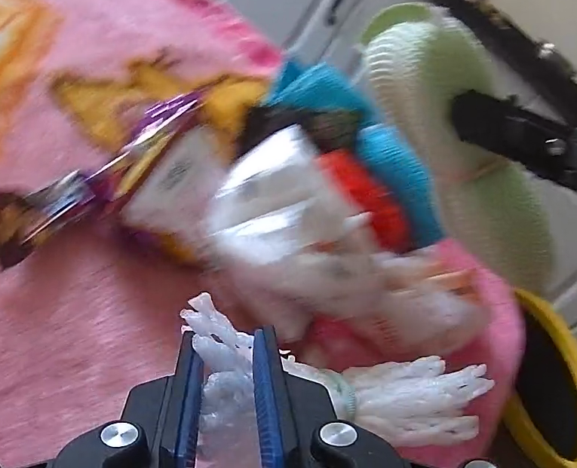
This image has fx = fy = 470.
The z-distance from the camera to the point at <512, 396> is 15.7 in.
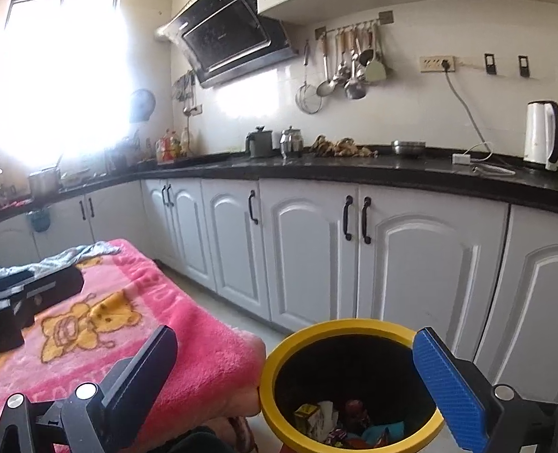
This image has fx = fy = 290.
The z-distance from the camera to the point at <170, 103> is 95.6 in.
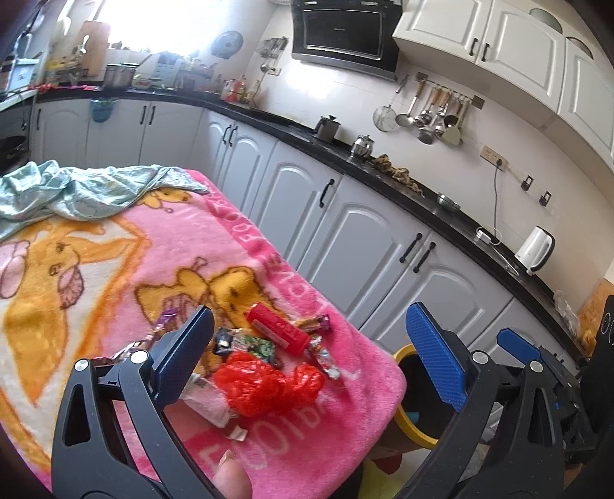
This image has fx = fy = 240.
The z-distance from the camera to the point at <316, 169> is 37.7 in.
